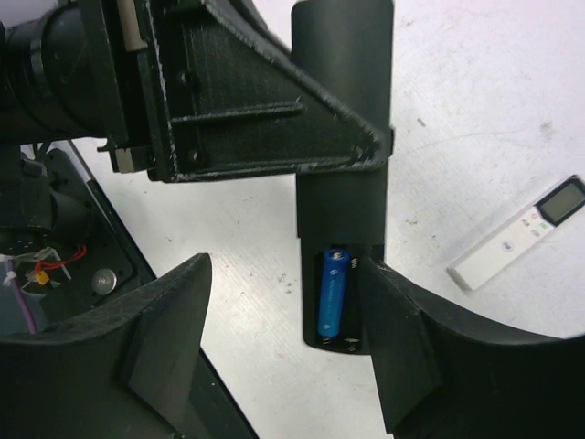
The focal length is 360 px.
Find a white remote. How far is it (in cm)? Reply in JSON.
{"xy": [503, 247], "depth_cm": 34.3}
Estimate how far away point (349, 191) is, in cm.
14.2
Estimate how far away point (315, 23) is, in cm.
13.0
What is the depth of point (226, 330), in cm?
39.4
